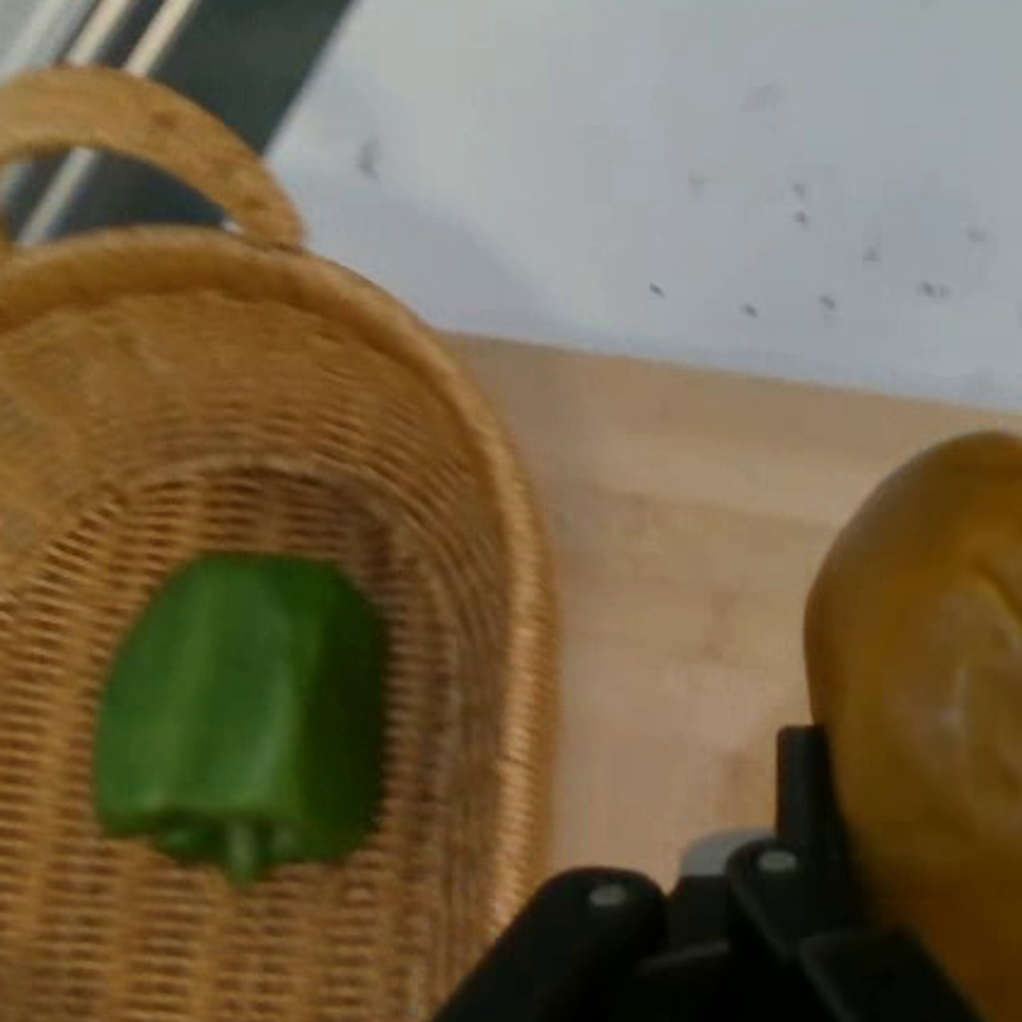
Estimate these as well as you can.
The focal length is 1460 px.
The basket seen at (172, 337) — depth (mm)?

roughly 450mm

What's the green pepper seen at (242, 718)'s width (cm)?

roughly 7.4cm

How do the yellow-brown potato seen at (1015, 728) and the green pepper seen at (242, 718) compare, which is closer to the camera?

the yellow-brown potato

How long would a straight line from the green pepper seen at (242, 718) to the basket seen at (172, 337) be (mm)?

roughly 140mm

